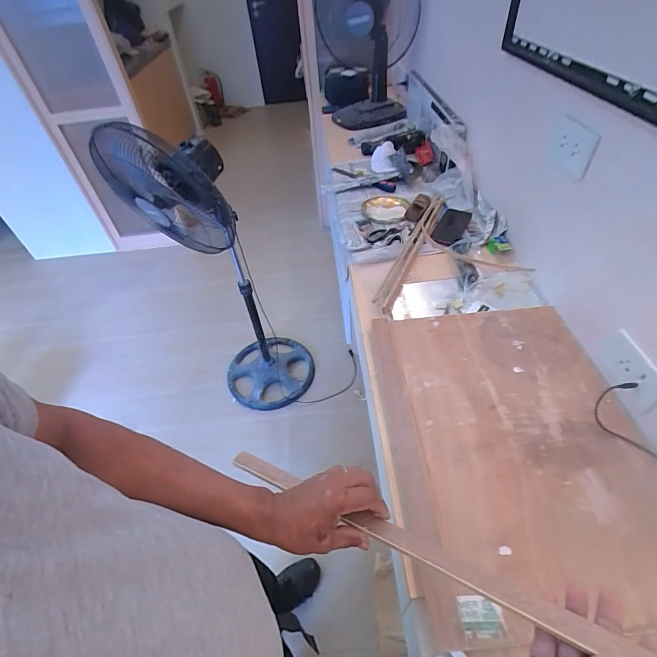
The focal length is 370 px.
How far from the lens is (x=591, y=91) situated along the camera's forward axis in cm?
63.2

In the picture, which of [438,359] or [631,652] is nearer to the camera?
[631,652]

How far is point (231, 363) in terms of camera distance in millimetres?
1793

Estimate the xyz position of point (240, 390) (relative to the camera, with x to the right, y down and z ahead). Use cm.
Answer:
(-40.0, 28.1, 168.7)

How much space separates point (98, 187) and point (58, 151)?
0.250 meters

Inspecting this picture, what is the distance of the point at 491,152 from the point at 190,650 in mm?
1174

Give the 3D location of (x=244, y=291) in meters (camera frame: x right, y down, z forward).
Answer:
(-0.318, -0.140, 1.406)

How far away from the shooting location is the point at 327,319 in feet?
6.789

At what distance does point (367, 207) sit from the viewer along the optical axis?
46.29 inches

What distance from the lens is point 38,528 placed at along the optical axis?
19.7 centimetres

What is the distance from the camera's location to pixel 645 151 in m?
0.603

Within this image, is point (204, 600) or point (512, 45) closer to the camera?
point (204, 600)

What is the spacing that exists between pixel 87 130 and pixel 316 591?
2.503 m

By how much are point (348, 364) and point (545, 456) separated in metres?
1.296

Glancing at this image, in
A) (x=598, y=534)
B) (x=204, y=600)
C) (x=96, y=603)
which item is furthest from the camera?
(x=598, y=534)

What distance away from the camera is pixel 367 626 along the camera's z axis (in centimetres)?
108.6

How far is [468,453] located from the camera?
607mm

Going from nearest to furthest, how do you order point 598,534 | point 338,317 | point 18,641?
point 18,641
point 598,534
point 338,317

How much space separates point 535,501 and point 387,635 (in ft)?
2.667

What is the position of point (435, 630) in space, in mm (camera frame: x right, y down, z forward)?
(133, 375, 461)

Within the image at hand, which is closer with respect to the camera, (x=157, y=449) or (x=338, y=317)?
(x=157, y=449)

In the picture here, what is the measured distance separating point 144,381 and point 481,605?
69.26 inches

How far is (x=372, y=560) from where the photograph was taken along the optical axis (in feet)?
3.926
